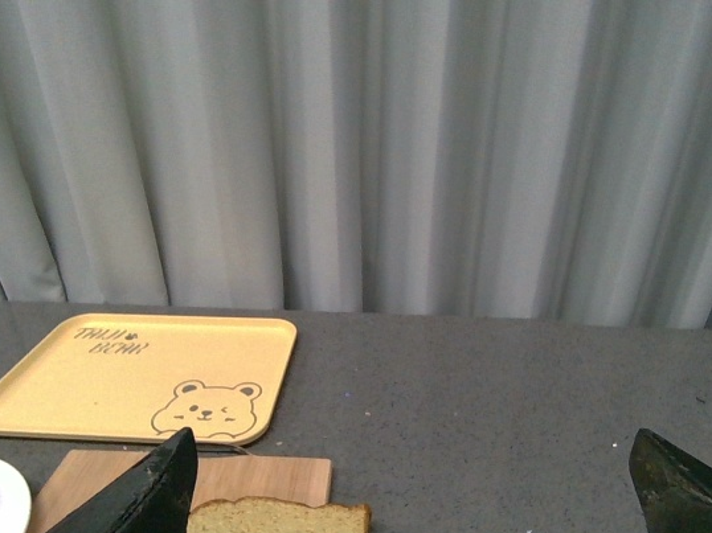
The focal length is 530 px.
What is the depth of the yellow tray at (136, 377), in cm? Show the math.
Physical size ≈ 31.3 cm
Edges: (7, 374), (281, 382)
Apparent size = √((281 − 7)² + (382 − 374)²) = 274 px
Depth = focal length × physical size ÷ apparent size = 530 × 31.3 ÷ 274 = 60.5 cm
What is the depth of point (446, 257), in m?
0.710
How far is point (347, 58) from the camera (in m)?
0.582
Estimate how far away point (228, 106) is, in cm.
59.5
